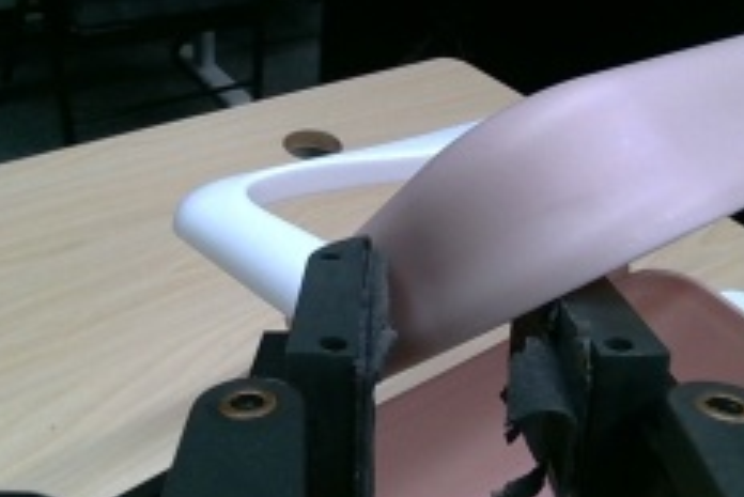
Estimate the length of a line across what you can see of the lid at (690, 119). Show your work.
Real size: about 2.3 cm
Endpoints: (662, 59), (734, 210)
Size in pixels = sqrt((734 - 662)^2 + (210 - 59)^2) = 167 px
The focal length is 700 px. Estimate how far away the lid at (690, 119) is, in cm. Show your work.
Depth = focal length * real size / size in pixels = 700 * 2.3 / 167 = 9.6 cm
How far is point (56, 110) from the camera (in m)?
1.71
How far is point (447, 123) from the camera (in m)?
0.65
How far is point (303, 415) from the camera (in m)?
0.07
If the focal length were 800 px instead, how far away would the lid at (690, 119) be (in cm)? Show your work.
Depth = focal length * real size / size in pixels = 800 * 2.3 / 167 = 11.0 cm
